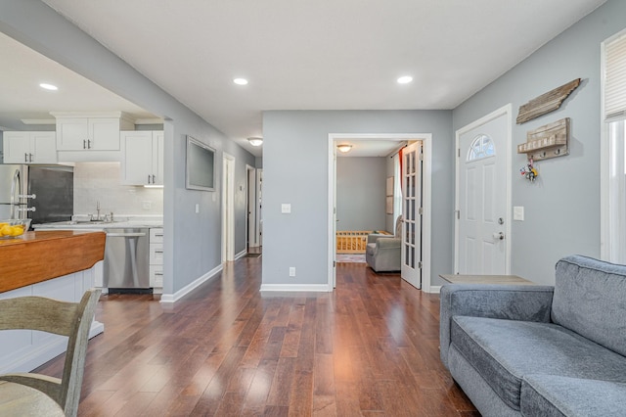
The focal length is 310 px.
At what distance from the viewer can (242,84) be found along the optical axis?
3.29 meters

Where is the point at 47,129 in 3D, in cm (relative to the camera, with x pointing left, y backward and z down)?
(423, -496, -125)

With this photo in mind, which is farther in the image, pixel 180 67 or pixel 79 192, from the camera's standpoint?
pixel 79 192

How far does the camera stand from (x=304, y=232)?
419 cm

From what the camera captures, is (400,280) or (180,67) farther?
(400,280)

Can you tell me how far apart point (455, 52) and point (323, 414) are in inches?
112

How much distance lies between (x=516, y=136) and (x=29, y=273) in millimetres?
3900

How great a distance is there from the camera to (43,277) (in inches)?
84.6

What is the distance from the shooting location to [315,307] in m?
3.54

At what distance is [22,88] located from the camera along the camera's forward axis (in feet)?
11.6

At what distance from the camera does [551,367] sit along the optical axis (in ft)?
4.43

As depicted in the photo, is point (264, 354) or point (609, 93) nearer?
point (609, 93)

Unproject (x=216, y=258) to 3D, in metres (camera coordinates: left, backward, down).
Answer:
(1.65, -5.34, 0.86)

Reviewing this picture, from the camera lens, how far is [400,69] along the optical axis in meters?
2.93

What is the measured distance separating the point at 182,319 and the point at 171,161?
1835 millimetres

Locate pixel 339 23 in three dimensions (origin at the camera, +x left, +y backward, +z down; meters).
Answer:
(-0.19, -2.20, -1.30)

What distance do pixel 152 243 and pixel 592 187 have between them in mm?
4420

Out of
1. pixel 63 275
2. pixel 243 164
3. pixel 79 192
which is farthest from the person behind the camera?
pixel 243 164

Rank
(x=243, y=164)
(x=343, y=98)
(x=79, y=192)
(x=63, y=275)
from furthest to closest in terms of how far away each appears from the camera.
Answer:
(x=243, y=164), (x=79, y=192), (x=343, y=98), (x=63, y=275)

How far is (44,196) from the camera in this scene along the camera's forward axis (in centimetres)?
439

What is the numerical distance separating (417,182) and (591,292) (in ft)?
9.37

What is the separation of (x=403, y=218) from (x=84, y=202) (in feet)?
16.1

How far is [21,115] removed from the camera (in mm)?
4609
